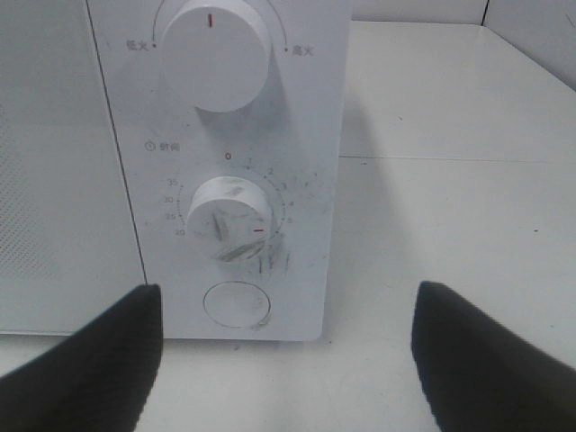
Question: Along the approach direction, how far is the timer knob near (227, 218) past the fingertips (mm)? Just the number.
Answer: 72

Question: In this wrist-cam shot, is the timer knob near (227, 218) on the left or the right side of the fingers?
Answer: left

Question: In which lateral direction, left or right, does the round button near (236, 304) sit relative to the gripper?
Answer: left

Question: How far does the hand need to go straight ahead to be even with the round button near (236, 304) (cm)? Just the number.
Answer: 10.4

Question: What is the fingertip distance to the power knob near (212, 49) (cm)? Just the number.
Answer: 9.0

